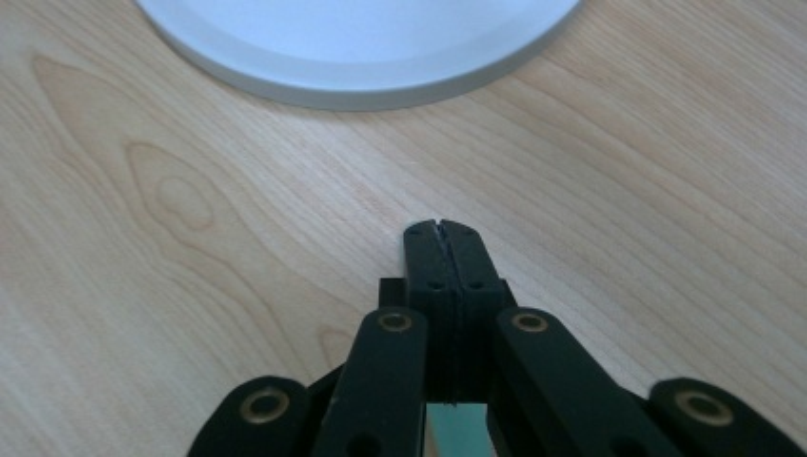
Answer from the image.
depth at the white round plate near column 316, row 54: 6 inches.
